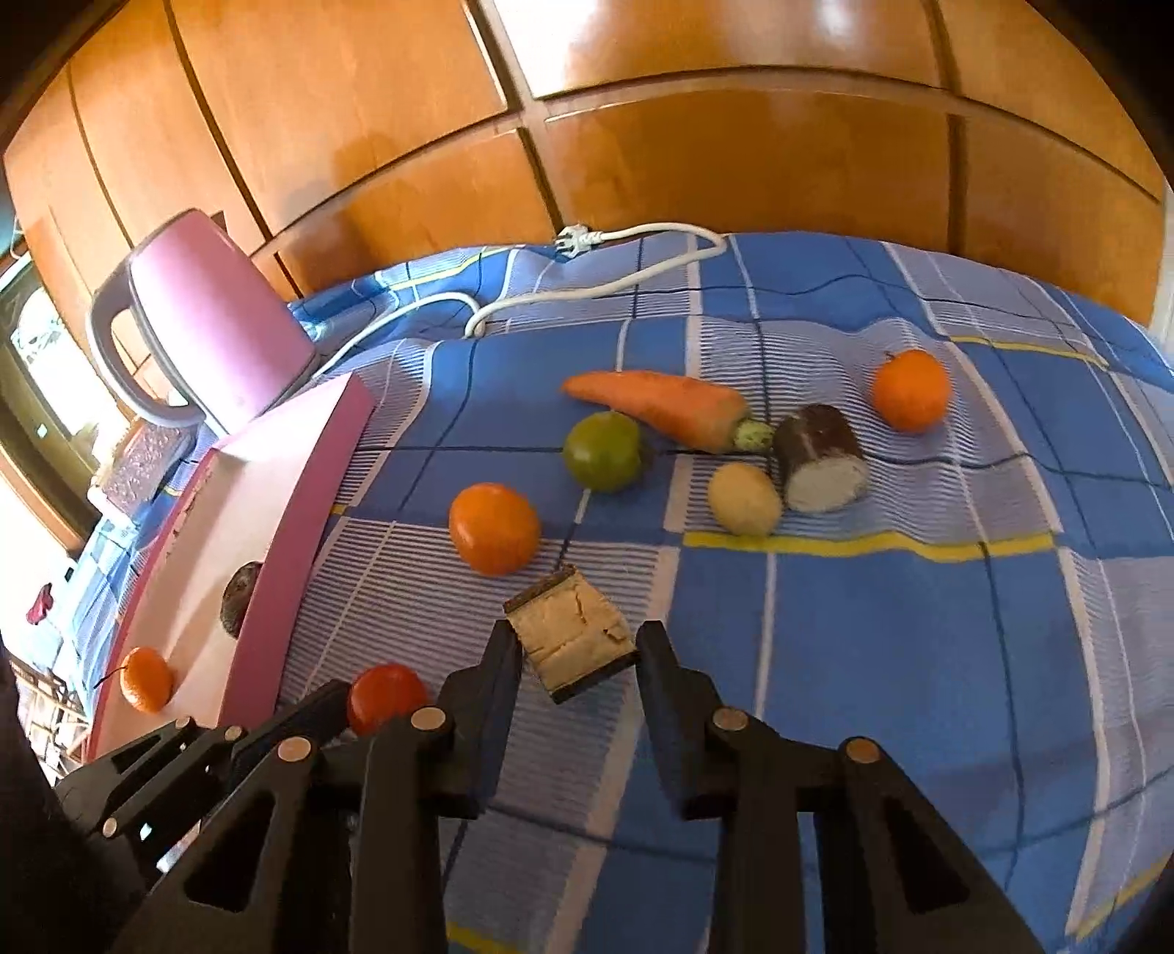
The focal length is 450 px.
Operator: The camera defines the axes x right, y down, z forward. What's the position of the dark cut cylinder relative to it in cm?
Robot: (8.2, -1.8, 13.7)
Operator: If the camera's axes are x right, y down, z forward, what are the coordinates of the potato relative to the camera, in cm?
Robot: (5.8, -0.5, 15.3)
Operator: Estimate the offset from the camera to the carrot in cm, expressed along x right, y down, z forward.
Robot: (3.7, -4.8, 19.1)
